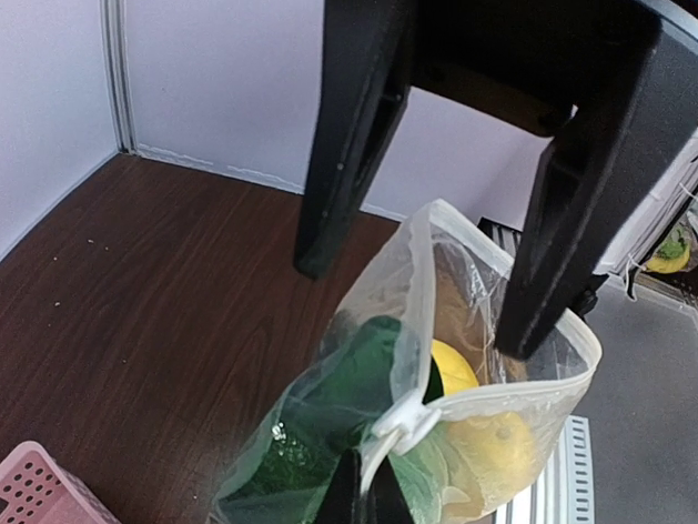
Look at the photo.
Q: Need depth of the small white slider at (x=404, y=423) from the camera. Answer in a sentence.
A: From the look of it, the small white slider at (x=404, y=423) is 78mm from the camera.
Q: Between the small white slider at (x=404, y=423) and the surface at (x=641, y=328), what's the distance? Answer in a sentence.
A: The small white slider at (x=404, y=423) and the surface at (x=641, y=328) are 647mm apart.
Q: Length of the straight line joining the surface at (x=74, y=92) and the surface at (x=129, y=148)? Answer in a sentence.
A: The distance from the surface at (x=74, y=92) to the surface at (x=129, y=148) is 179mm.
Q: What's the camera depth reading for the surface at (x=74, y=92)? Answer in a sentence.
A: The distance from the camera to the surface at (x=74, y=92) is 474mm.
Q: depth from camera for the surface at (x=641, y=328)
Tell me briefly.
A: Measured from the camera, the surface at (x=641, y=328) is 496mm away.
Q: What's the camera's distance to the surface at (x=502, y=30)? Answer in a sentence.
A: The distance from the camera to the surface at (x=502, y=30) is 76mm.
